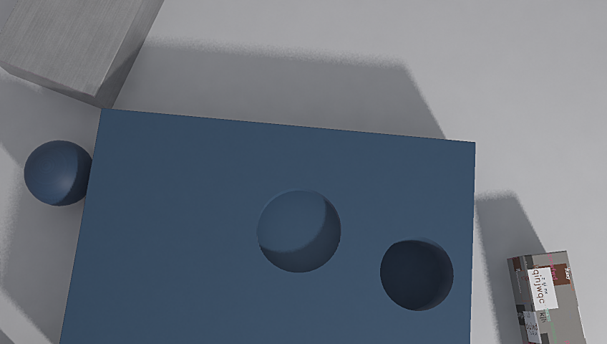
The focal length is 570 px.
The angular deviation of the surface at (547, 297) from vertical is 90°.
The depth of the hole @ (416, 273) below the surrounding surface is 3.0 cm.
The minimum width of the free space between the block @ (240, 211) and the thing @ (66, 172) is 0.6 cm.
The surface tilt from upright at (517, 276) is 0°.
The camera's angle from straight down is 13°.
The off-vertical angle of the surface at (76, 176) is 37°.
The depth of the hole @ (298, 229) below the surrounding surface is 0.8 cm.
